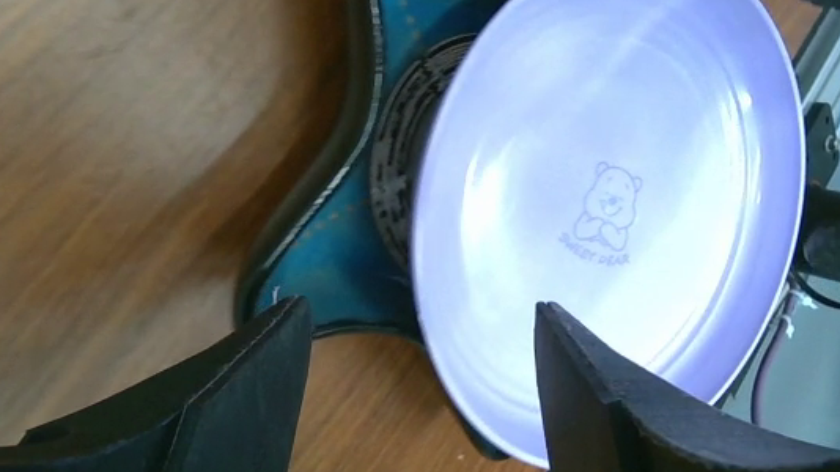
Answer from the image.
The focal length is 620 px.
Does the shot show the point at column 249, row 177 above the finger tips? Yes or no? Yes.
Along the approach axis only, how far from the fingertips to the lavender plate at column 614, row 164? The lavender plate at column 614, row 164: 98 mm.
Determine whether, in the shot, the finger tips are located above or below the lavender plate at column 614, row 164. In the shot, the finger tips are below the lavender plate at column 614, row 164.
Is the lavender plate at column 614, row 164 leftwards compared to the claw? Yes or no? No.
